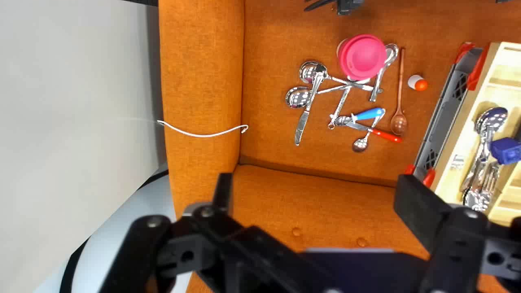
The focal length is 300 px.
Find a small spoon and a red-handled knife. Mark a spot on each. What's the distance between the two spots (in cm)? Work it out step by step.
Small spoon: at (399, 121), depth ≈ 85.9 cm
Red-handled knife: at (389, 136), depth ≈ 88.0 cm
Gap across the image ≈ 4.7 cm
Depth gap = 88.0 - 85.9 = 2.1 cm
Straight-line distance = √(gap across the image² + depth gap²) = √(4.7² + 2.1²) = 5.1 cm
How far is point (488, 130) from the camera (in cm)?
70.6
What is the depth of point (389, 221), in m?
0.821
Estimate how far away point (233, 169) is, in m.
0.965
